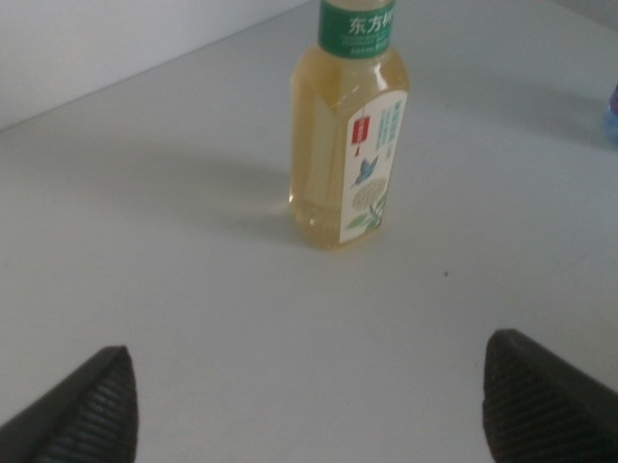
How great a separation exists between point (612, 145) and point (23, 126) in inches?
20.47

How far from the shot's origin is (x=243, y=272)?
1.371 ft

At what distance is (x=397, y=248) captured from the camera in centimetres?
43.4

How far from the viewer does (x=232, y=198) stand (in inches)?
18.39

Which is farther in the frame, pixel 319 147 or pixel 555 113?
pixel 555 113

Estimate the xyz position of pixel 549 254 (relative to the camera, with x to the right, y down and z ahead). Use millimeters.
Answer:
(175, 16, 432)

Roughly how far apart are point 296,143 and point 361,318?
4.90 inches

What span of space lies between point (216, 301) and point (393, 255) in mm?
132

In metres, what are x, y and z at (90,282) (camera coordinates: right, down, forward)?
(-0.154, 0.036, 0.409)

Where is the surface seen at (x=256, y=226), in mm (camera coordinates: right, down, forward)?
(-40, -3, 447)

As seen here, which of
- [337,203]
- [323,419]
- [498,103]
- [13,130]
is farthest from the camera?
[498,103]

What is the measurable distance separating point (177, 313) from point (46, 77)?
26.5 centimetres

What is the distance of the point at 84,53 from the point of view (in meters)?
0.519

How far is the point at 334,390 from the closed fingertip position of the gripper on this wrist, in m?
0.247

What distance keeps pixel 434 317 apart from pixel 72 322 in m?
0.242

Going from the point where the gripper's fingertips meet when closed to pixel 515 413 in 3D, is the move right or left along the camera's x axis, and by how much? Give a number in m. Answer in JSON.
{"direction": "right", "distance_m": 0.035}

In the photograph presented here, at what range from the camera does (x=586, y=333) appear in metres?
0.387

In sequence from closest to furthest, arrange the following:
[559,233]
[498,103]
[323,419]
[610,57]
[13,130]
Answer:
[323,419] < [559,233] < [13,130] < [498,103] < [610,57]

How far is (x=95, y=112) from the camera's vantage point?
537 millimetres

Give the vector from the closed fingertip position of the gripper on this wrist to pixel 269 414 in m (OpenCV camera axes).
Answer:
(-0.025, 0.078, 0.227)

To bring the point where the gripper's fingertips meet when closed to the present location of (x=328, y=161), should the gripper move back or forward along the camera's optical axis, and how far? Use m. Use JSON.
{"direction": "forward", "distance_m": 0.234}

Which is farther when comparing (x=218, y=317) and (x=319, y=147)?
(x=218, y=317)

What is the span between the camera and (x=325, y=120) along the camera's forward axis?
1.082 feet

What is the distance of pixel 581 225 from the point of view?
17.75 inches

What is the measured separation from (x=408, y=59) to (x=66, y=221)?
14.58 inches

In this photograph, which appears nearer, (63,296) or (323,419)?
(323,419)

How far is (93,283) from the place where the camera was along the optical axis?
1.340ft
